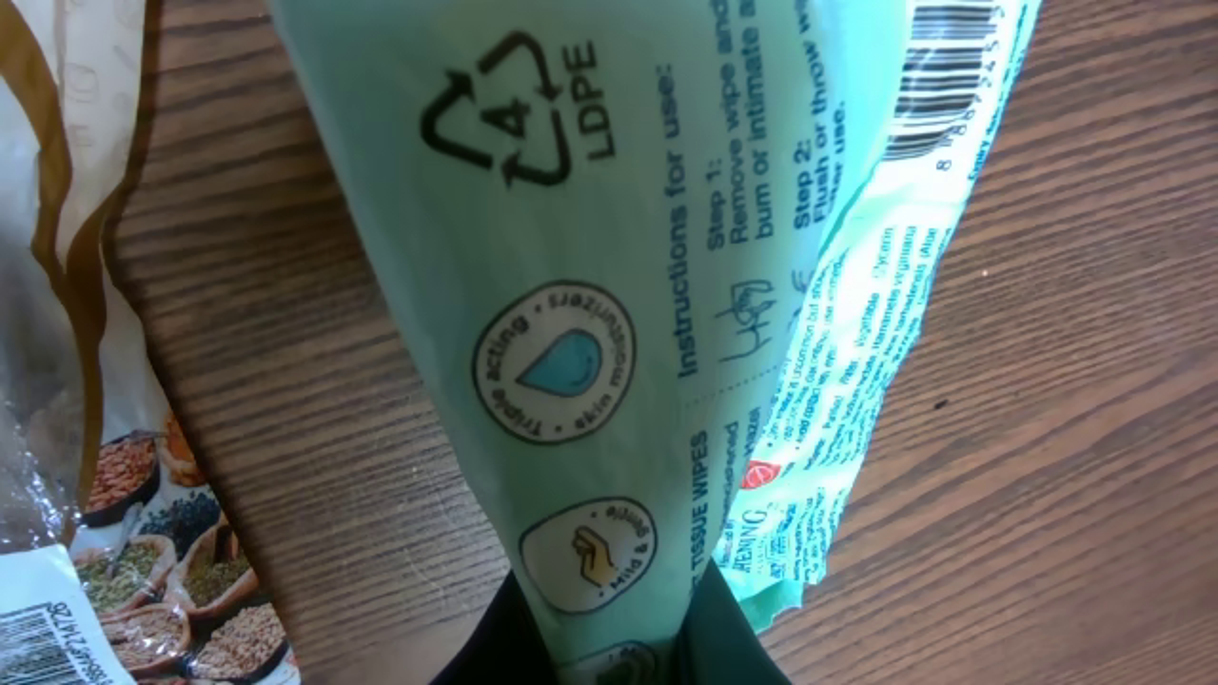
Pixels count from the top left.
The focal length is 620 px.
Query: Using the white barcode label near (58, 653) as the origin, is the small printed label near (590, 548) up or down along the image's vertical axis?
Result: up
Query: To place the packet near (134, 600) at the small printed label near (590, 548), which direction across the image would it travel, left or right?
Result: right
Query: If the robot picked up the small printed label near (590, 548), would it need to carry it left or right to reach the white barcode label near (58, 653)?
Result: left
Query: If the small printed label near (590, 548) were pushed to the packet, would it move closer to the viewer or farther from the viewer?
Result: farther
Query: Tell me whether the small printed label near (590, 548) has to head closer to the camera or farther from the camera to reach the white barcode label near (58, 653).
Result: farther
